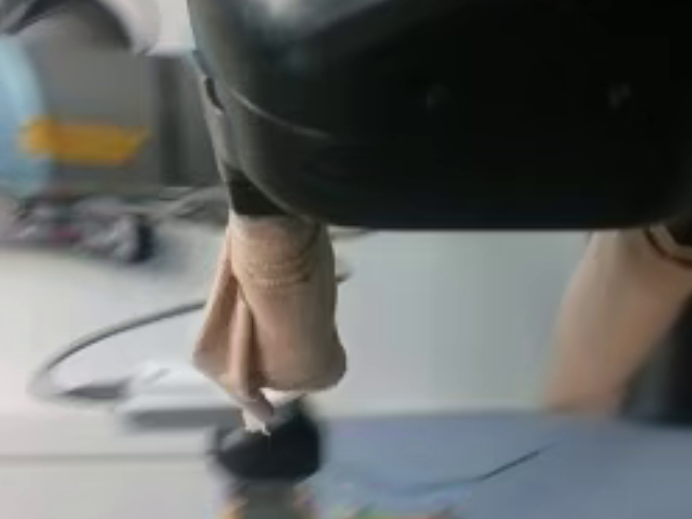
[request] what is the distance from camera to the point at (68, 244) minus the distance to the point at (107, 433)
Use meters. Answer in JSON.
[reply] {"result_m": 0.18}
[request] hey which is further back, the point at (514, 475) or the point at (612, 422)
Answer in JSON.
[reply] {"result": "point at (612, 422)"}
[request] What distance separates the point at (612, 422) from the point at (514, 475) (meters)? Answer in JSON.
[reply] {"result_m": 0.29}
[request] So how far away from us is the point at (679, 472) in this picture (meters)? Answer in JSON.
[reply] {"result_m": 1.00}
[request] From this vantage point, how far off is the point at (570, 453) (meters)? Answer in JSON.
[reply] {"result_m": 1.07}
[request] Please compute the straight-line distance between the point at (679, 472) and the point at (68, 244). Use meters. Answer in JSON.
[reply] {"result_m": 0.91}
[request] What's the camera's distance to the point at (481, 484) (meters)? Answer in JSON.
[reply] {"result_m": 0.96}
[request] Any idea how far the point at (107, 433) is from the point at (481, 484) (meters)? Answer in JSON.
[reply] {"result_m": 0.49}
